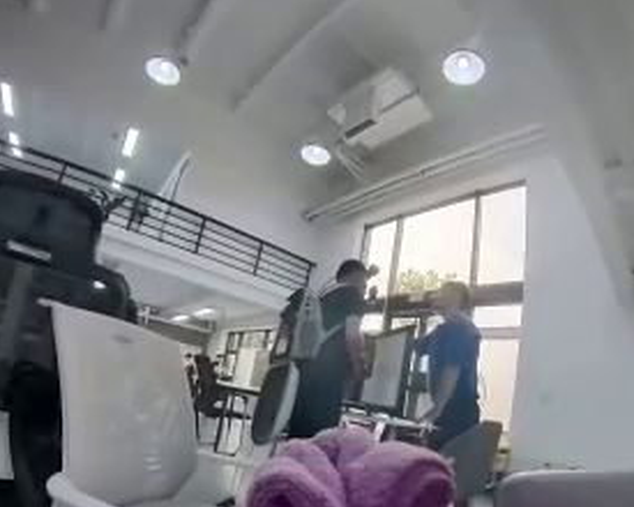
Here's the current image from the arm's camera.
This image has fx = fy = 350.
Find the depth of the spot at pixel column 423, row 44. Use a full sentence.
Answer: The camera sees the spot at pixel column 423, row 44 at a depth of 4.52 m.
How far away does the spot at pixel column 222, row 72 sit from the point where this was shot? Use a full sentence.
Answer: The estimated depth of the spot at pixel column 222, row 72 from the camera is 5.75 m.
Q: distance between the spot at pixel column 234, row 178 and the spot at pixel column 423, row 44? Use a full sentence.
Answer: The Euclidean distance from the spot at pixel column 234, row 178 to the spot at pixel column 423, row 44 measures 3.79 m.
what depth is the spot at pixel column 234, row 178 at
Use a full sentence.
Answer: The image puts the spot at pixel column 234, row 178 at a depth of 6.58 m.
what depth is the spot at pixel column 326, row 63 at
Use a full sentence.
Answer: The image puts the spot at pixel column 326, row 63 at a depth of 5.33 m.
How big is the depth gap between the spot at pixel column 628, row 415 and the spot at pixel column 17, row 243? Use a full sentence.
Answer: From the viewpoint, the spot at pixel column 628, row 415 is farther than the spot at pixel column 17, row 243 by approximately 1.92 m.
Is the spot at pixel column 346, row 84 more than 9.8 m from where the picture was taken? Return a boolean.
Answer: False
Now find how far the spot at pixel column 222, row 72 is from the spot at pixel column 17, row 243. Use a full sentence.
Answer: Taking depth into account, the spot at pixel column 17, row 243 and the spot at pixel column 222, row 72 are 6.02 m apart.
